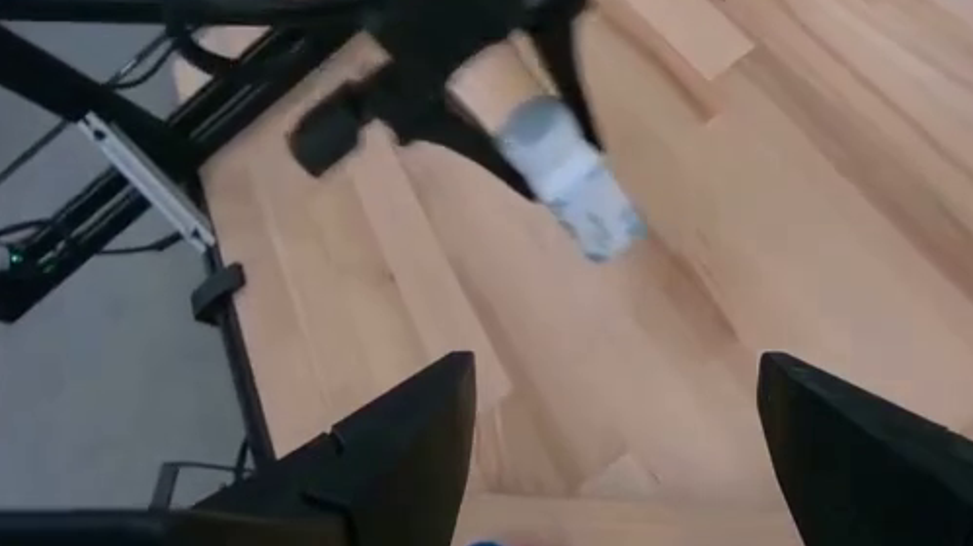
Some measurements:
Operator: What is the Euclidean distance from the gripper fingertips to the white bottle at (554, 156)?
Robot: 0.200 metres
